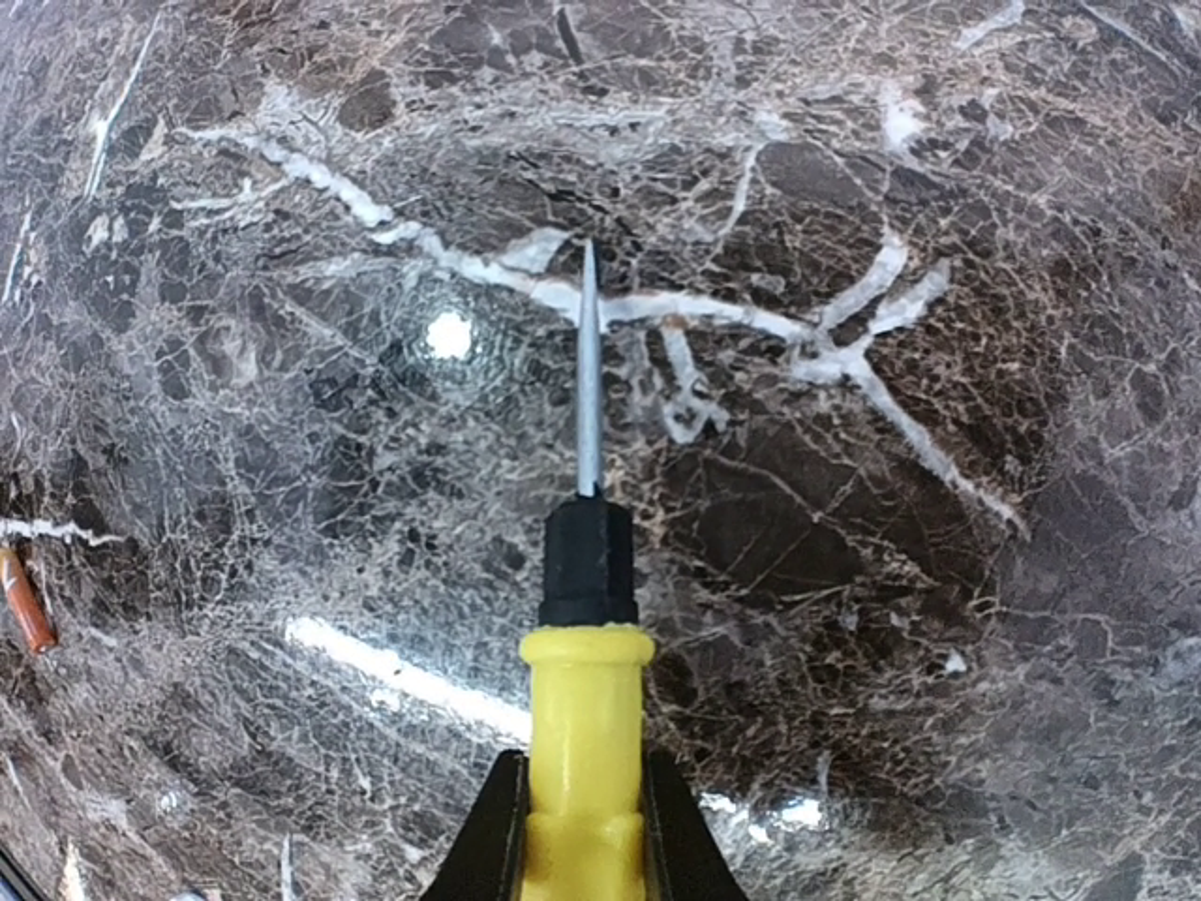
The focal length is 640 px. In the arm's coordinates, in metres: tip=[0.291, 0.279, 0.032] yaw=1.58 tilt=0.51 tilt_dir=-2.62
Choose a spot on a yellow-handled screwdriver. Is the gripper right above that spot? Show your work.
Yellow-handled screwdriver: at (586, 686)
Spot straight below the gripper: (615, 724)
Error right in the image ~ 0.004 m
Error up in the image ~ 0.022 m
Image right, in the arm's axes = (cos(yaw), sin(yaw)) = (cos(1.58), sin(1.58)) = (-0.009, 1.000)
Image up, in the arm's axes = (-sin(yaw), cos(yaw)) = (-1.000, -0.009)
Move = error right * image right + error up * image up = 0.004 * (-0.009, 1.000) + 0.022 * (-1.000, -0.009) = (-0.022, 0.004) m
Target = tip + move = (0.291, 0.279) + (-0.022, 0.004) = (0.269, 0.283) m
Length of the move = sqrt((-0.022)**2 + 0.004**2) = 0.022 m
Lined up (within 0.02 m)? 0.022 >= 0.02, so no
